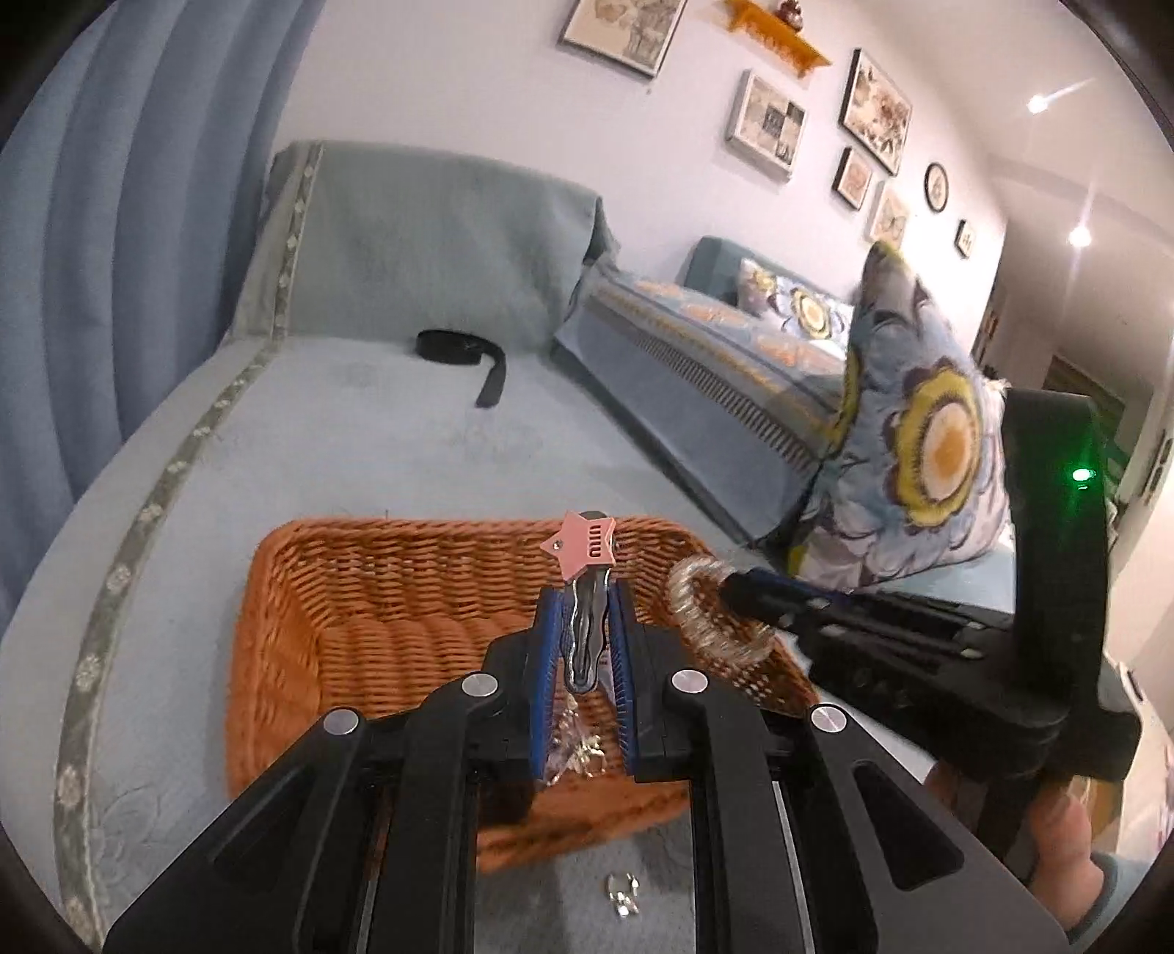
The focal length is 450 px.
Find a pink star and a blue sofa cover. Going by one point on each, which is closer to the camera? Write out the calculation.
Pink star: pixel (580, 547), depth: about 13.4 cm
Blue sofa cover: pixel (412, 478), depth: about 42.3 cm
Compare the depths: 13.4 < 42.3
Answer: pink star
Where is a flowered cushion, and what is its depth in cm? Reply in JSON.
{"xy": [925, 441], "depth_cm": 35.5}
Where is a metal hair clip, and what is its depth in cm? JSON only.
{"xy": [584, 639], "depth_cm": 11.8}
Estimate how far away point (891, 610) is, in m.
0.153
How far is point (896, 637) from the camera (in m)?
0.108
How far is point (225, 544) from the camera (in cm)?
26.2
